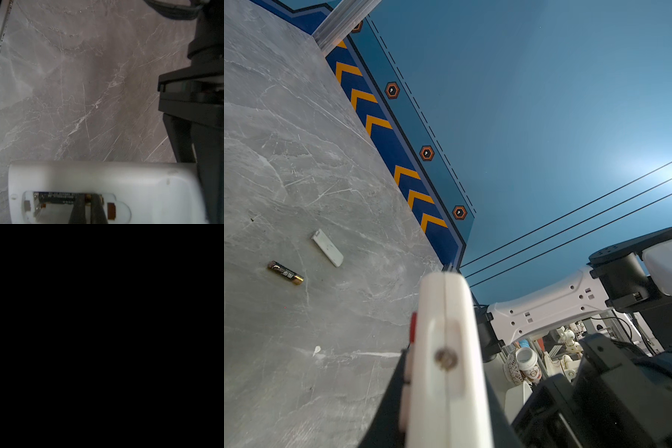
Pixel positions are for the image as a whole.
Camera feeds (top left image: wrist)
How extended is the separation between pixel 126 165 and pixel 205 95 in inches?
2.23

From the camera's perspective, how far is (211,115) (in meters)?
0.078

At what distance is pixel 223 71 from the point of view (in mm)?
76

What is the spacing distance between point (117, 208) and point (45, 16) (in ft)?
0.992

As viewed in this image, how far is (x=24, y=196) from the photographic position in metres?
0.084

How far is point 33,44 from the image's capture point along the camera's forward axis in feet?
0.826

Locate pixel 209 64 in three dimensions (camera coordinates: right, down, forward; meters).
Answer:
(0.048, -0.022, 0.085)

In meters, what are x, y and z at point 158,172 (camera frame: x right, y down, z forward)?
(0.024, 0.030, 0.086)

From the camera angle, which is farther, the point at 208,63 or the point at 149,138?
the point at 149,138

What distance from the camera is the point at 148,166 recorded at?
8.8cm

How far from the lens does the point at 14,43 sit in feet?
0.767

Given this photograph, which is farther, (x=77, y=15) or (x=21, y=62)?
(x=77, y=15)

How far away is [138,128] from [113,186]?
0.339 metres

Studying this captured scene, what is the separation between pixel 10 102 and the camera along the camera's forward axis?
23.2 cm

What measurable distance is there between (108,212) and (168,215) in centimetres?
3.2

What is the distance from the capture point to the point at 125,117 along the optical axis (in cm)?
38.9

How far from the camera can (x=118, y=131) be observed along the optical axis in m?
0.375

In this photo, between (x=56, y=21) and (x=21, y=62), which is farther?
(x=56, y=21)

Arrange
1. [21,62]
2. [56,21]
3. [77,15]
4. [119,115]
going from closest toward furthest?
[21,62] → [56,21] → [77,15] → [119,115]

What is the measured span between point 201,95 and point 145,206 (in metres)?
0.064

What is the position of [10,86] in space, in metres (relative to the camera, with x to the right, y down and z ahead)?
(-0.168, -0.040, 0.232)

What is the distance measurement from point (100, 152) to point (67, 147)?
0.081 meters

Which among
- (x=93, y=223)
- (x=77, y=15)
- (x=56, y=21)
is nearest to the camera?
(x=93, y=223)
